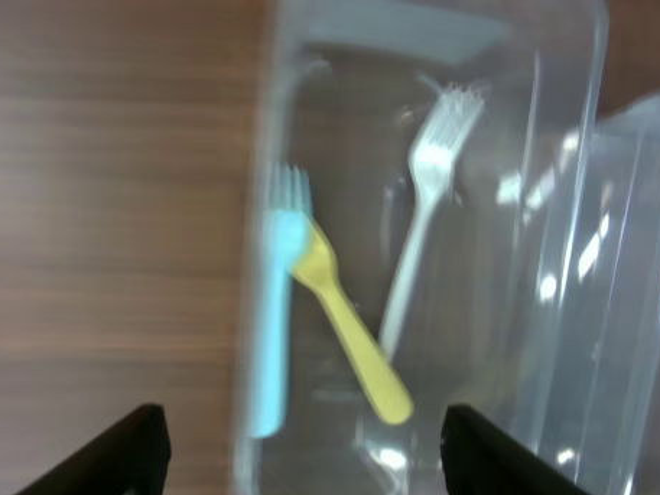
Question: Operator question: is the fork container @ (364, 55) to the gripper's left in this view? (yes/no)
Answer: No.

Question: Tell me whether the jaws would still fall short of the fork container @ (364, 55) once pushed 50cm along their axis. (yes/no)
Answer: No.

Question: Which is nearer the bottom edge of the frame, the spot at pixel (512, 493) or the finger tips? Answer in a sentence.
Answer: The spot at pixel (512, 493) is nearer the bottom of the frame than the finger tips.

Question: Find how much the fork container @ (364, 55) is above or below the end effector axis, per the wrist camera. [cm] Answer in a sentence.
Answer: The gripper-frame vertical offset from the gripper line to the fork container @ (364, 55) comes out to 6.0cm up.

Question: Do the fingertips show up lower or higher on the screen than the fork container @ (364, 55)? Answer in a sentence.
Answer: The fingertips are lower in the image.

